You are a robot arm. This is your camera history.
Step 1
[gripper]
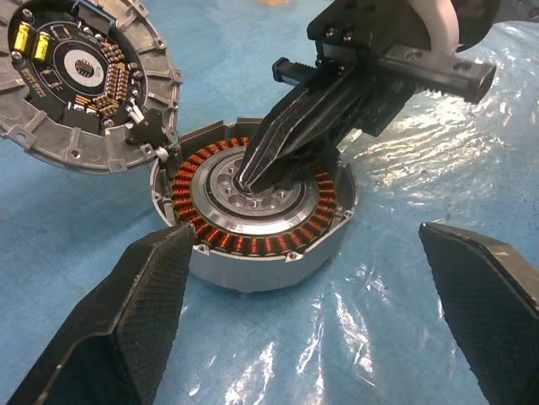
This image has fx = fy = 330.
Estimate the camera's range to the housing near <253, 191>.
It's about 14.5 centimeters away.

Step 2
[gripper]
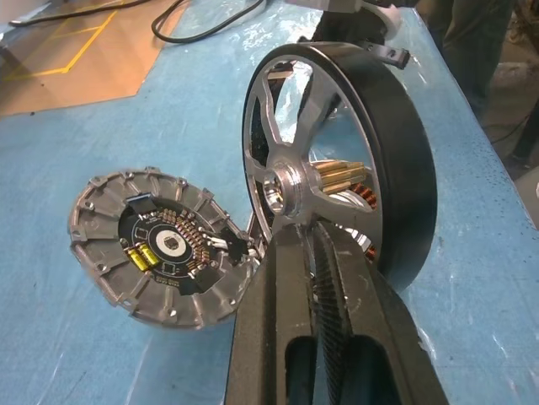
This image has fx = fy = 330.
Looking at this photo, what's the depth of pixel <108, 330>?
Somewhere near 20.2 centimeters.

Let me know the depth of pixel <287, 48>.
Roughly 10.7 centimeters.

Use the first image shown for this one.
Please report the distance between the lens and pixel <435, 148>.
22.9 centimeters from the camera.

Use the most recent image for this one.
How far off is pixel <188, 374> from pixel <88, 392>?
Best guess: 5.9 centimeters.

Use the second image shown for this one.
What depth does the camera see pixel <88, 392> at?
18.2 centimeters, roughly.

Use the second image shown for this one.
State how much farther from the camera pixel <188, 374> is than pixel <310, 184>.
Around 6.7 centimeters deeper.

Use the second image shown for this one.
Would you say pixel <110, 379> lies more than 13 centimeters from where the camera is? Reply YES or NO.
YES.

